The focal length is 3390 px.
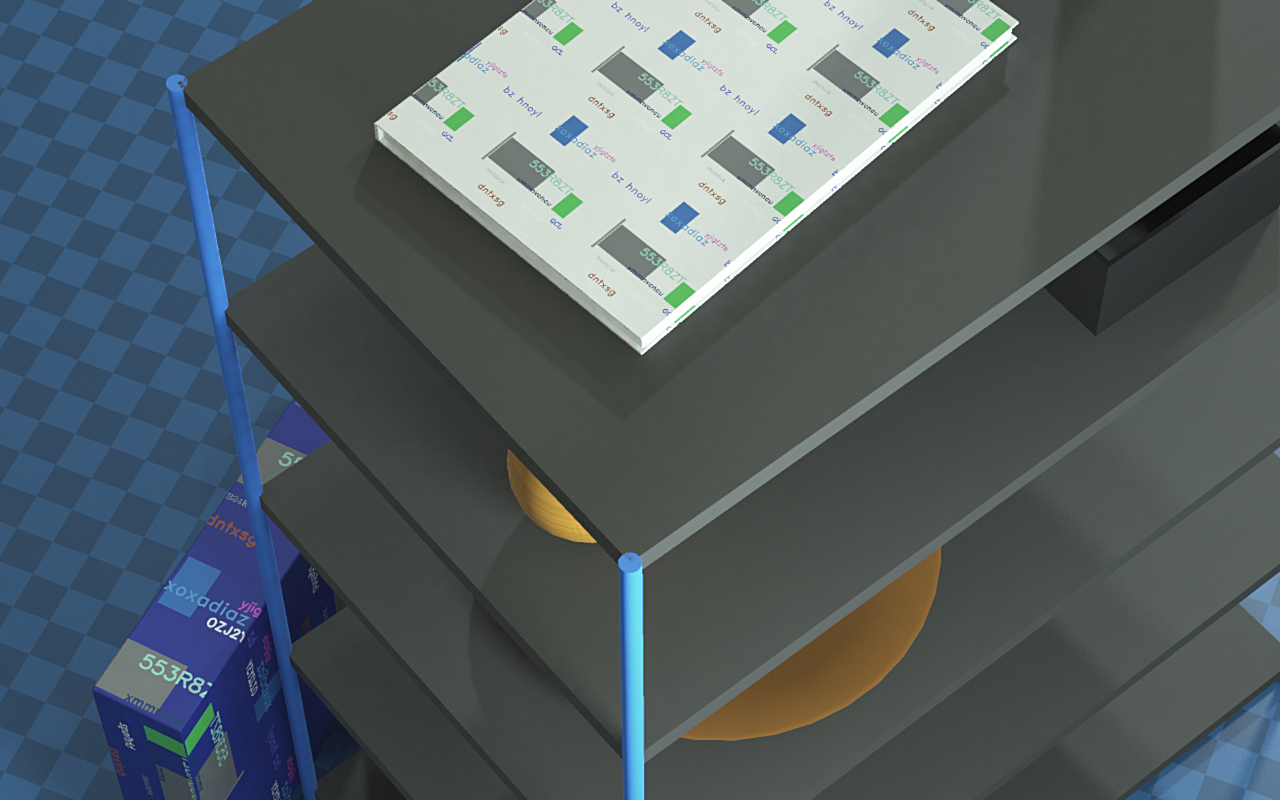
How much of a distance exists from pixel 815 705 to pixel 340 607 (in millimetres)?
386

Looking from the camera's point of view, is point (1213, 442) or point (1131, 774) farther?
point (1131, 774)

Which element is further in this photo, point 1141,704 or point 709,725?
point 1141,704

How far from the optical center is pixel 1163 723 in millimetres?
1893

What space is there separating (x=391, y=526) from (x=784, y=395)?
0.378 m

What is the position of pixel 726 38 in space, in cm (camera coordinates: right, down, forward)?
(3.5, -14.4, 135.5)

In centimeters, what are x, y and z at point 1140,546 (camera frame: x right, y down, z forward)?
(23.6, 6.9, 160.2)

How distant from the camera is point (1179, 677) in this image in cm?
190.9

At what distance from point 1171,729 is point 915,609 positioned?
386 mm

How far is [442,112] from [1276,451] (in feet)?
2.696

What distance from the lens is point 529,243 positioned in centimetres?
130.0

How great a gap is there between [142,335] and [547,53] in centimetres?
75.8

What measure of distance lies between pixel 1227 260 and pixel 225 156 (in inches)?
32.40

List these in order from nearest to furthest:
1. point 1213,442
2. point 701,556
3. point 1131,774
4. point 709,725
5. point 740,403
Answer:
point 740,403
point 701,556
point 709,725
point 1213,442
point 1131,774

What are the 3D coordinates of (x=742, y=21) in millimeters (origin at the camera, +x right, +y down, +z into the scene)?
(41, -152, 1360)

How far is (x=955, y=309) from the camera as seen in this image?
4.248ft

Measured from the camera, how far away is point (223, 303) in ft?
4.857

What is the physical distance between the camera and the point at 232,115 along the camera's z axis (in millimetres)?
1348

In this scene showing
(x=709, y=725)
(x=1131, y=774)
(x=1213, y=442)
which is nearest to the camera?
(x=709, y=725)

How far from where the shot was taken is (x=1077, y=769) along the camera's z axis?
1.878m

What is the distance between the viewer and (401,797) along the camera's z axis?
1870 millimetres

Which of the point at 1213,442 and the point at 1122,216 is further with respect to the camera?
the point at 1213,442

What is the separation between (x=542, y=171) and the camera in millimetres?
1319
